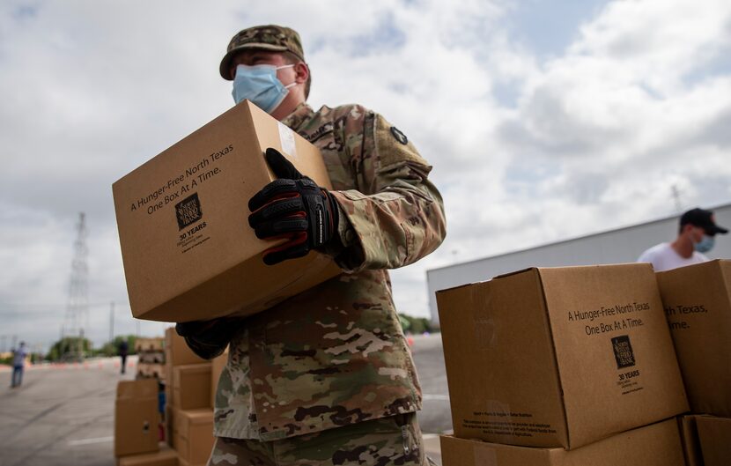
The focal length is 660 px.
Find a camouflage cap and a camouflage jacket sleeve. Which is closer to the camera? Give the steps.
Camouflage cap: pixel (262, 41), depth ≈ 183.2 cm
Camouflage jacket sleeve: pixel (387, 199), depth ≈ 131.1 cm
Depths: 131.1 < 183.2
Answer: camouflage jacket sleeve
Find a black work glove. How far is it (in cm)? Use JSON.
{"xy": [291, 211], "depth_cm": 114.4}
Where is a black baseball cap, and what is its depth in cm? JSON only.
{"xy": [702, 221], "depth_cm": 340.3}
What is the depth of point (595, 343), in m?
1.27
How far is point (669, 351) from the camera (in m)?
1.40
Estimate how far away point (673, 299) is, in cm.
142.9
